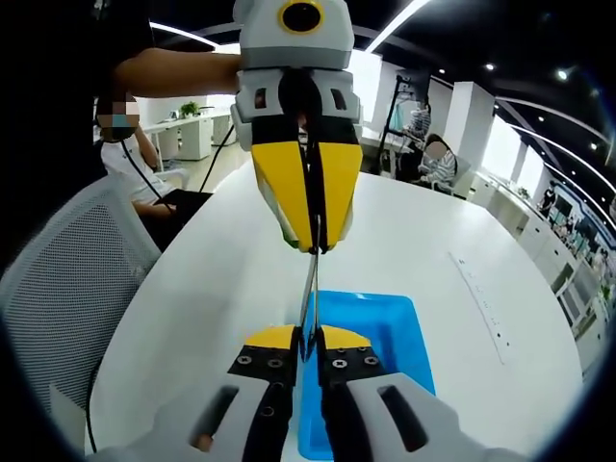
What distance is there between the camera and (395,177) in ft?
7.16

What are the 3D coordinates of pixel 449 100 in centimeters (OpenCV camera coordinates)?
(295.8, -284.0, 280.0)

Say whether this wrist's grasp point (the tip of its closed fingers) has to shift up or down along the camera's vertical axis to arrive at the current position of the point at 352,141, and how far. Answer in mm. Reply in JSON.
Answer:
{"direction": "up", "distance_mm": 107}

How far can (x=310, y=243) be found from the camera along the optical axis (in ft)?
0.25

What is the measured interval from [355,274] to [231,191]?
1.186 feet

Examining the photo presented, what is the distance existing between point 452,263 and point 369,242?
20.6cm

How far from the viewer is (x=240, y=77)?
10.0 centimetres

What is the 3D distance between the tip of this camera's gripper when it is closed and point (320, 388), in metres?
0.10

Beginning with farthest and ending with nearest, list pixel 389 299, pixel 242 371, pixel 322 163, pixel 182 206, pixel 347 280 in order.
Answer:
pixel 182 206 → pixel 347 280 → pixel 389 299 → pixel 322 163 → pixel 242 371

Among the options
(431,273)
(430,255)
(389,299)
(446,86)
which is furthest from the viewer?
(446,86)

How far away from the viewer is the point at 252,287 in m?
0.26

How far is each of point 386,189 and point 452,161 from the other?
1.66 meters

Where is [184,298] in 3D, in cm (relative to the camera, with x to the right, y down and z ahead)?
(-16.4, 8.3, 22.2)

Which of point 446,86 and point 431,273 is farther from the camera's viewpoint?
point 446,86

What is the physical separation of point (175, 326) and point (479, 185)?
352.3 cm

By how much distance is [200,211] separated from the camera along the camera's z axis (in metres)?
0.39

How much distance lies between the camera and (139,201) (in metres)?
0.63

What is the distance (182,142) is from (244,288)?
11.912ft

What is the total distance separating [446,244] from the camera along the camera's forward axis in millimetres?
420

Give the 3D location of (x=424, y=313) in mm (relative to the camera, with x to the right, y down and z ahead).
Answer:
(175, 118, 257)

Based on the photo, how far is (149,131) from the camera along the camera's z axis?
180.6cm

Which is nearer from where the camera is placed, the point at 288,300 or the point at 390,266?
the point at 288,300

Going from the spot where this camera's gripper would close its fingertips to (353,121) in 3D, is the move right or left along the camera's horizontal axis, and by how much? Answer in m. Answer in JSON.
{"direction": "right", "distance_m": 0.020}

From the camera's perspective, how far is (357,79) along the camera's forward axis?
3.10 meters

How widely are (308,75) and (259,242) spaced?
27.5 centimetres

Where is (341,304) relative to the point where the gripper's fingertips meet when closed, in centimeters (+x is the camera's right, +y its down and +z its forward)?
(3.1, 1.5, 8.9)

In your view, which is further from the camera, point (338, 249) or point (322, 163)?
point (338, 249)
